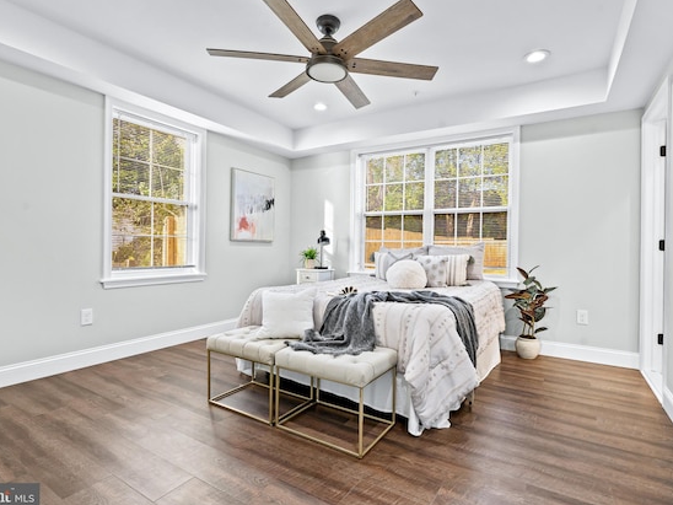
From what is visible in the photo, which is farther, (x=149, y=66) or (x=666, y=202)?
(x=149, y=66)

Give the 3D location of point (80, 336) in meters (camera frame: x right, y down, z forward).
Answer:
(-2.19, 0.71, 3.36)

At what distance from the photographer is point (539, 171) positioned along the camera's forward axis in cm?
383

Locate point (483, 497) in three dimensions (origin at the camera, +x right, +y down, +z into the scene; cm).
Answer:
(63, 105, 164)

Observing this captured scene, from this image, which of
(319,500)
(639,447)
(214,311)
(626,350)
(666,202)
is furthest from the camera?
(214,311)

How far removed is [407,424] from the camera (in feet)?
7.65

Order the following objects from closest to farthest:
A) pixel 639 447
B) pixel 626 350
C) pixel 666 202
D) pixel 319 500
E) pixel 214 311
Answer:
1. pixel 319 500
2. pixel 639 447
3. pixel 666 202
4. pixel 626 350
5. pixel 214 311

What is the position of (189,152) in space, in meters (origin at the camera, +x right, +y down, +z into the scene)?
(-1.64, -1.11, 4.33)

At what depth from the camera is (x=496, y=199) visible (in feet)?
13.5

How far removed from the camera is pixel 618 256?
3449 mm

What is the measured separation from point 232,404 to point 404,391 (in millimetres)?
1147

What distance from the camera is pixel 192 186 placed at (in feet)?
14.3

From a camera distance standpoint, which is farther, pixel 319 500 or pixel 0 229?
pixel 0 229

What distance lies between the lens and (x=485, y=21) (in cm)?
265

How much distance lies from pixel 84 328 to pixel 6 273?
73 cm

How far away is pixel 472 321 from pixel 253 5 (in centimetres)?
261

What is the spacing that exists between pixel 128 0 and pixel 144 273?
2382mm

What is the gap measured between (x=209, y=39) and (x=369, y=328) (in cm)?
252

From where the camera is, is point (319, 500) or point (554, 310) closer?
point (319, 500)

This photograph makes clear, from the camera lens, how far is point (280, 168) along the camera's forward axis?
17.8 feet

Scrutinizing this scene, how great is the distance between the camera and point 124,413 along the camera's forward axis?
8.06 feet

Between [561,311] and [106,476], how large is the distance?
3816 mm

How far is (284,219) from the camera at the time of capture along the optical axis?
5.52 metres
